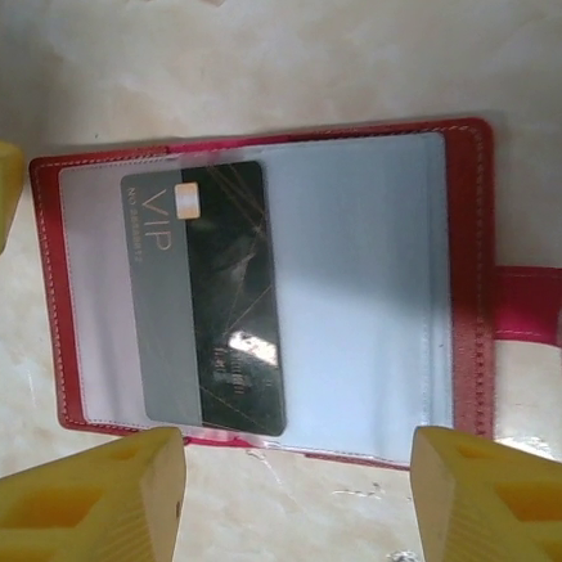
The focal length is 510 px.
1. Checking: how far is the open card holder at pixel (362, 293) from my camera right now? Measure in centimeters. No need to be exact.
16 centimeters
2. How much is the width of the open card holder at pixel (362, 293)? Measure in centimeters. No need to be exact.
11 centimeters
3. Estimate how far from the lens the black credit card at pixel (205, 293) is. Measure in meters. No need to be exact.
0.17 meters
